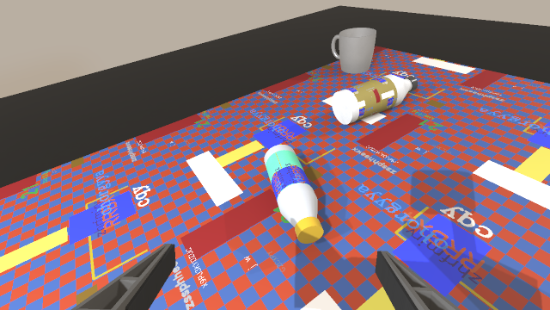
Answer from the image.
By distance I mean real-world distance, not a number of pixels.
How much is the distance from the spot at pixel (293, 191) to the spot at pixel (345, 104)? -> About 0.234 meters.
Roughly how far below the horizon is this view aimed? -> About 37 deg.
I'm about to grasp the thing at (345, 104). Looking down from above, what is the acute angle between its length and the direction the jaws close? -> About 27 deg.
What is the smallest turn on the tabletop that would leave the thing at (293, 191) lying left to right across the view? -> About 77 deg.
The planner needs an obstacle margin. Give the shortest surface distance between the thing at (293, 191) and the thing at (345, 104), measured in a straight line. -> About 0.139 meters.
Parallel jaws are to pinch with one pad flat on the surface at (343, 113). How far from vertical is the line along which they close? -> About 90 deg.
